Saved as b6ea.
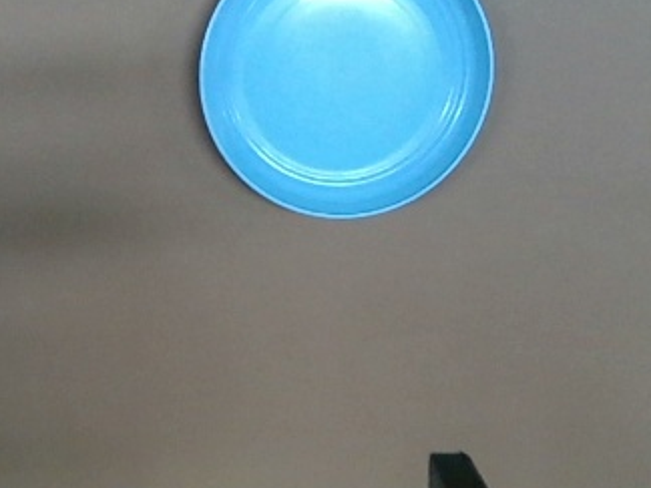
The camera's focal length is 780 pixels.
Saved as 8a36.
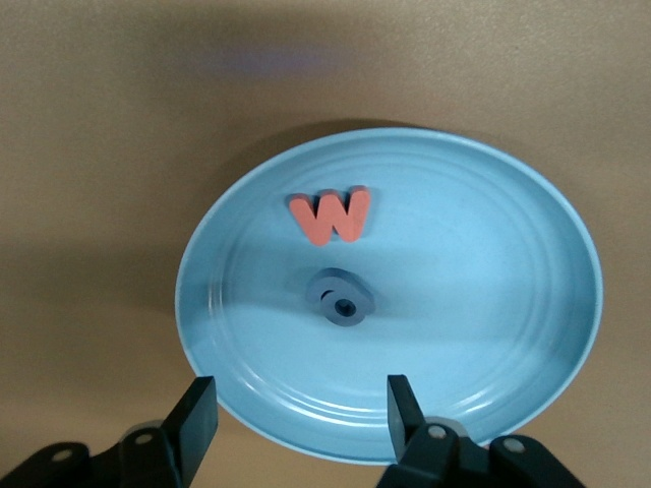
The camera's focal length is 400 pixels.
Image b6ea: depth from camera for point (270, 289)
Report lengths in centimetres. About 59.2 cm
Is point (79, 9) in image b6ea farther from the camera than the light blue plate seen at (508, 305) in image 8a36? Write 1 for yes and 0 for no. 1
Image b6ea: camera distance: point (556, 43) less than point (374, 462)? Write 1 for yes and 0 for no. 1
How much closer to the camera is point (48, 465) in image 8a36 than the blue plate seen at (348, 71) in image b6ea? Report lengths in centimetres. 43.8 cm
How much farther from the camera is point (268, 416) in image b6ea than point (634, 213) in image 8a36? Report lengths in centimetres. 45.5 cm
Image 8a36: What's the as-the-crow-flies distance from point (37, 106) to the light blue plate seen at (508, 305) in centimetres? About 23.8 cm
